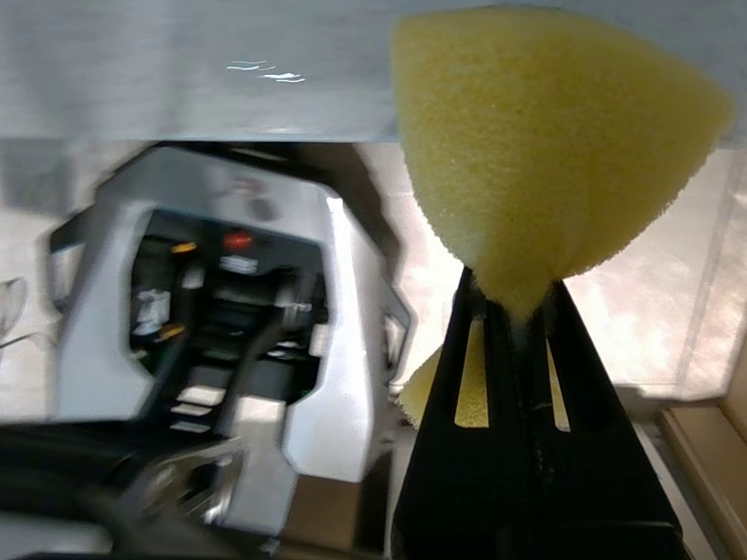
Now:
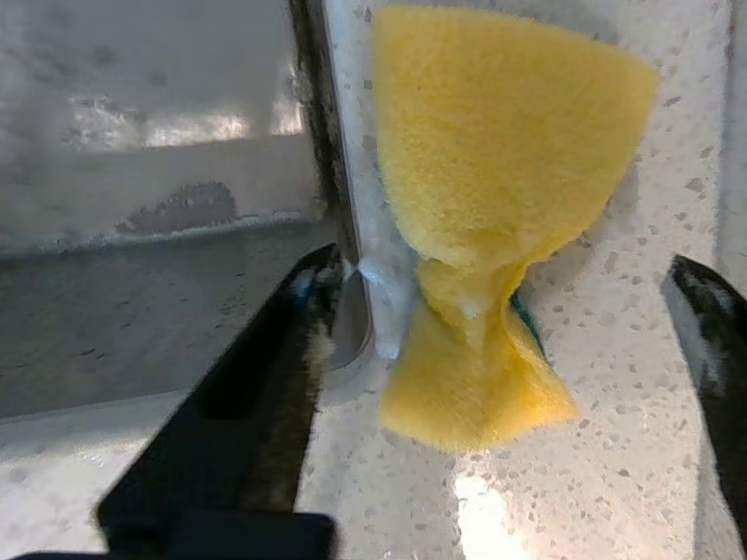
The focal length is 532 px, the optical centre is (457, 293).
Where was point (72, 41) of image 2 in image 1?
out of view
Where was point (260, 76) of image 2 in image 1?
out of view
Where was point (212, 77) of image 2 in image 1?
out of view
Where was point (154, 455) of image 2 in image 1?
on the gripper
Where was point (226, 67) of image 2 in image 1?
out of view
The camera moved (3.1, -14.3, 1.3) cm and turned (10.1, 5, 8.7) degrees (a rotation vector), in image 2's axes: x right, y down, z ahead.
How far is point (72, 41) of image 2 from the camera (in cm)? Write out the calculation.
In image 1: out of view, so can't triangulate
Depth by eye: about 28.7 cm
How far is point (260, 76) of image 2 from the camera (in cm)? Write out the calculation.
In image 1: out of view, so can't triangulate
Depth by eye: about 30.6 cm
